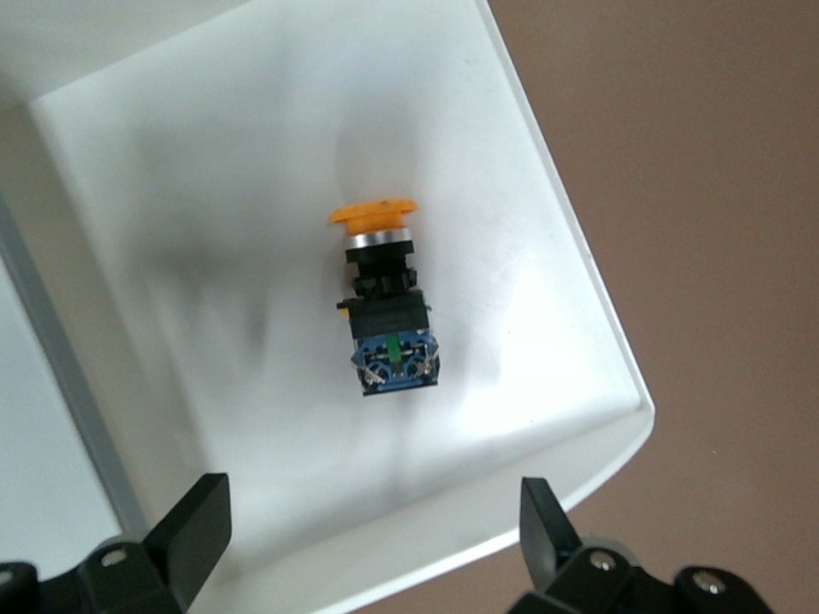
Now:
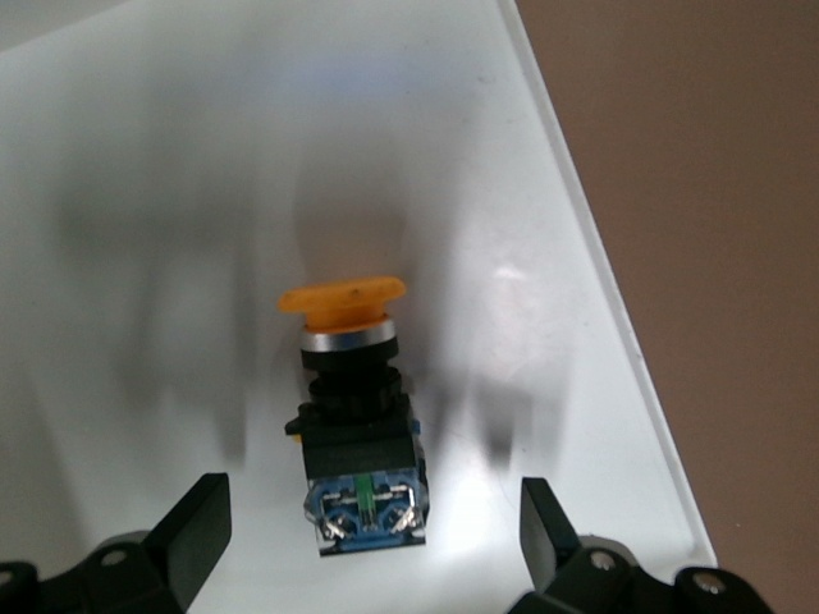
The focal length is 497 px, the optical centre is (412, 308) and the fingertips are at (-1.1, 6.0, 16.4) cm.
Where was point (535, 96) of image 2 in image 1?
[506, 71]
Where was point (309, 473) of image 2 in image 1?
[354, 335]
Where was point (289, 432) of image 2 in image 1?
[340, 307]
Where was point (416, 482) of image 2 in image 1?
[429, 340]
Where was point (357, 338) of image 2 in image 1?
[385, 237]
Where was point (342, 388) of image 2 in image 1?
[375, 272]
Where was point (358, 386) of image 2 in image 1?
[387, 270]
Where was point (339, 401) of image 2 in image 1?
[374, 281]
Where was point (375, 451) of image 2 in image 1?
[400, 316]
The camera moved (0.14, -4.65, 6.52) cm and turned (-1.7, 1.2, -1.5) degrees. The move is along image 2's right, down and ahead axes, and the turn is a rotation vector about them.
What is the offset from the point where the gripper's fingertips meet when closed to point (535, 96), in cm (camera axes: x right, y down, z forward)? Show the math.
Match in image 1: (506, 71)
Lens distortion: small
With the camera's turn undone = (506, 71) rotated by (1.7, -1.2, 1.5) degrees = (503, 56)
Shift in y = 56 − 96 = -40 px
Pixels from centre = 56 − 308 = -252 px
Depth = (focal length × move down − pixels from centre × move ahead) / shift = (497 × (-4.65) − (-252) × 6.52) / (-40) = (-2311.05 − (-1643.04)) / (-40) = -668.01 / (-40) = 16.7 cm
Right of the camera = (x − centre x) × depth / focal length = (535 − 412) × 16.7 / 497 = 4.1 cm
Down from the camera = (y − centre y) × depth / focal length = (96 − 308) × 16.7 / 497 = -7.1 cm
From the fingertips = (right, down, depth) − fingertips = (4.1, -7.1, 16.7) − (-1.1, 6.0, 16.4) = (5.2, -13.1, 0.3) cm
Is that point where the fingertips would close? no
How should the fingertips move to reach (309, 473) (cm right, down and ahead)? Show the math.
Match in image 1: (354, 335)
Lens distortion: small
With the camera's turn undone = (354, 335) rotated by (1.7, -1.2, 1.5) degrees = (343, 319)
Shift in y = 319 − 473 = -154 px
Pixels from centre = 319 − 308 = 11 px
Depth = (focal length × move down − pixels from centre × move ahead) / shift = (497 × (-4.65) − 11 × 6.52) / (-154) = (-2311.05 − 71.72) / (-154) = -2382.77 / (-154) = 15.5 cm
Right of the camera = (x − centre x) × depth / focal length = (309 − 412) × 15.5 / 497 = -3.2 cm
Down from the camera = (y − centre y) × depth / focal length = (473 − 308) × 15.5 / 497 = 5.1 cm
From the fingertips = (right, down, depth) − fingertips = (-3.2, 5.1, 15.5) − (-1.1, 6.0, 16.4) = (-2.1, -0.9, -0.9) cm
Is that point where the fingertips would close? maybe
